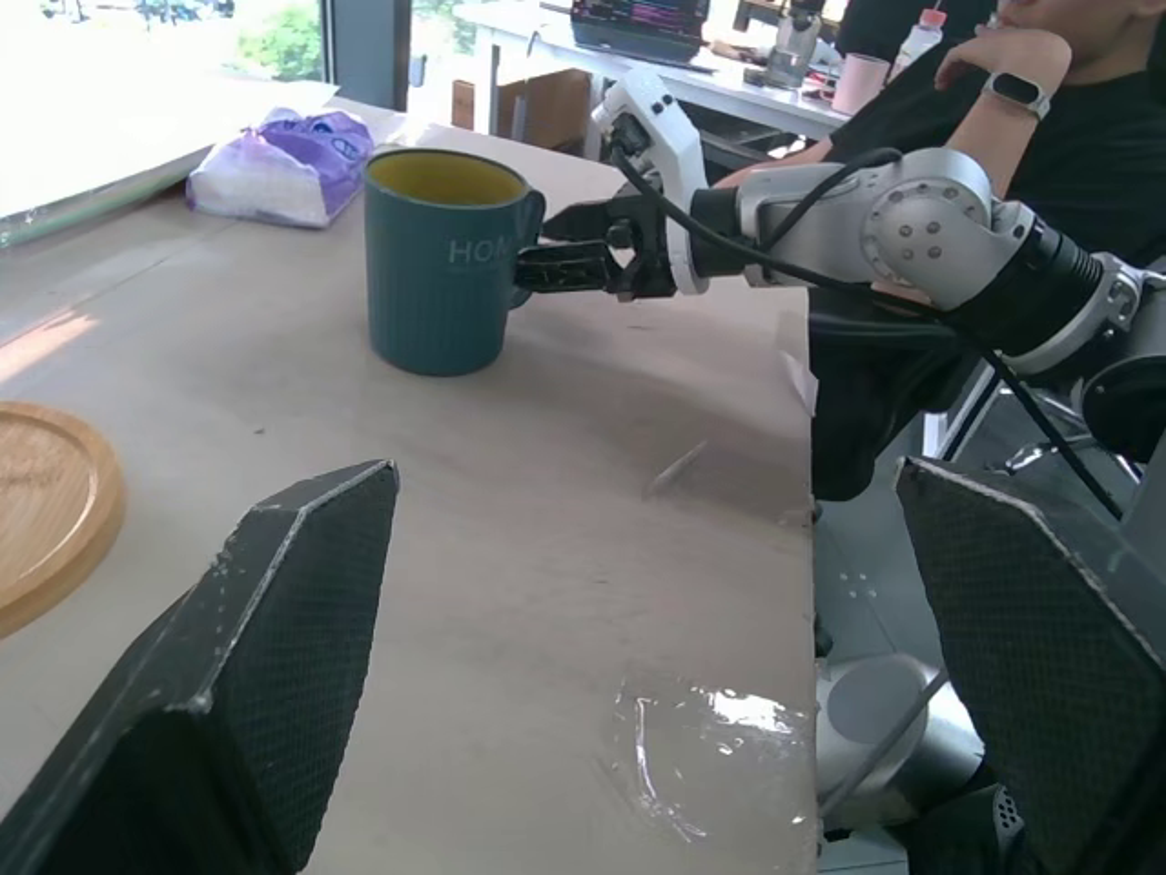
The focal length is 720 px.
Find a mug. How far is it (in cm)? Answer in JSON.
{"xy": [450, 217], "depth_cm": 33.0}
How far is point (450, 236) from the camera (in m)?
0.336
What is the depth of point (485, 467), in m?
0.328
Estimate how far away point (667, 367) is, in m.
0.425
